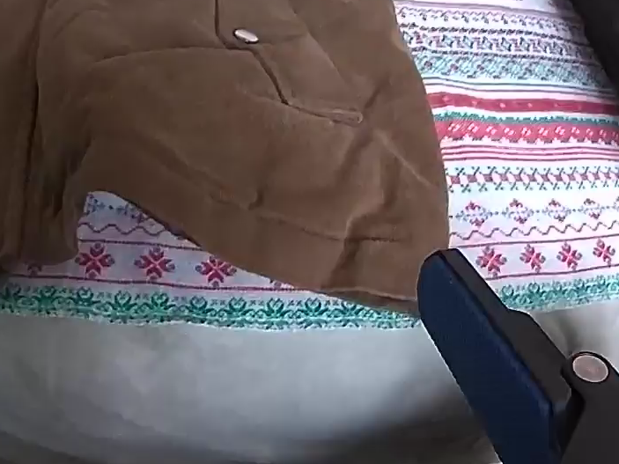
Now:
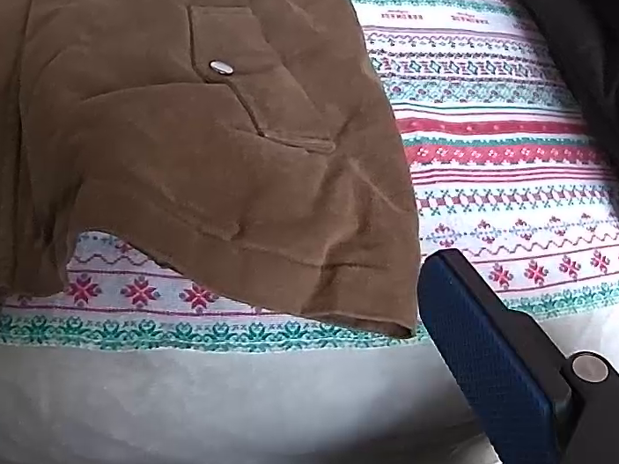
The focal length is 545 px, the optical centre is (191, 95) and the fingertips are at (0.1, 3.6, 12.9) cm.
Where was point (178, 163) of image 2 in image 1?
[194, 128]
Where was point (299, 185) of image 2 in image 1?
[322, 155]
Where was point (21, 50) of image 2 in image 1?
[41, 18]
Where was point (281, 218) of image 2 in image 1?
[301, 188]
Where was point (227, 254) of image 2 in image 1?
[242, 223]
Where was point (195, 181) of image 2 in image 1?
[210, 147]
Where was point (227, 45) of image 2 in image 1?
[252, 14]
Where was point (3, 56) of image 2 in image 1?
[23, 24]
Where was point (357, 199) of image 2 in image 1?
[383, 171]
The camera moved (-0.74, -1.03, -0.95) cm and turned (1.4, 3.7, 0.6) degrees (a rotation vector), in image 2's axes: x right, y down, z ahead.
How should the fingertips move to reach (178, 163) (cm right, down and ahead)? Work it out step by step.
Match in image 1: (194, 128)
Lens distortion: small
Without the rotation = (194, 128) rotated by (-1.4, -3.7, -0.6) degrees = (159, 142)
Shift in y = 142 - 163 = -21 px
Pixels from centre = 142 - 95 = 47 px
Depth = (focal length * move down - pixels from centre * move ahead) / shift = (545 * (-1.03) - 47 * (-0.95)) / (-21) = (-561.35 - (-44.65)) / (-21) = -516.7 / (-21) = 24.6 cm
Right of the camera = (x - centre x) * depth / focal length = (178 - 191) * 24.6 / 545 = -0.6 cm
Down from the camera = (y - centre y) * depth / focal length = (163 - 95) * 24.6 / 545 = 3.1 cm
Offset = (right, down, depth) - fingertips = (-0.6, 3.1, 24.6) - (0.1, 3.6, 12.9) = (-0.7, -0.5, 11.7) cm
If I closed now, would that point be between the fingertips? no
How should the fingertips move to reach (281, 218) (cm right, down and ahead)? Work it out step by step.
Match in image 1: (301, 188)
Lens distortion: too large to triangulate
Depth ~ 23.5 cm
Right of the camera ~ 4.0 cm
Down from the camera ~ 5.5 cm
Offset = (right, down, depth) - fingertips = (4.0, 5.5, 23.5) - (0.1, 3.6, 12.9) = (3.9, 1.9, 10.6) cm
If I closed now, would that point be between the fingertips? no
